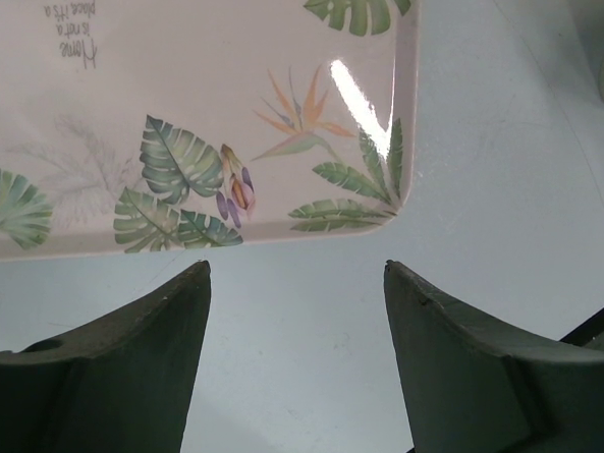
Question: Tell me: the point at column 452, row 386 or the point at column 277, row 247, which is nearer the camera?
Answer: point at column 452, row 386

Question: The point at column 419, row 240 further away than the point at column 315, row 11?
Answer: yep

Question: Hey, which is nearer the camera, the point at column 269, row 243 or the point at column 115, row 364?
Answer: point at column 115, row 364

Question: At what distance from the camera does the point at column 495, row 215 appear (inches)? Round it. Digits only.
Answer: 14

